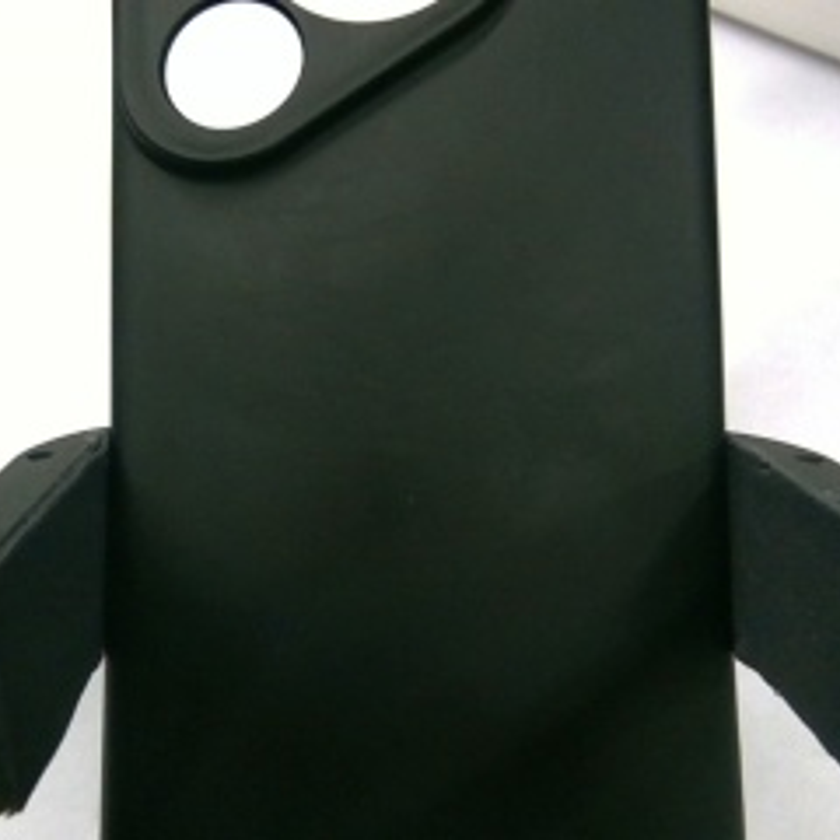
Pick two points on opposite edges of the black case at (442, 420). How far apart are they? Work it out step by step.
True span: about 6.8 cm
Opposite edges: (117, 420), (719, 420)
Span in the image = 719 - 117 = 602 px
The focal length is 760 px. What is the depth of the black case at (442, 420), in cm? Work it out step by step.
Distance = focal length * true span / span in the image = 760 * 6.8 / 602 = 8.6 cm
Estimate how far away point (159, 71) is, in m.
0.09
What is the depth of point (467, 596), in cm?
8.5
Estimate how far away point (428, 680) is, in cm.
8.6
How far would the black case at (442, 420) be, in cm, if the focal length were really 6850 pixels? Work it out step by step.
Distance = focal length * true span / span in the image = 6850 * 6.8 / 602 = 77.4 cm
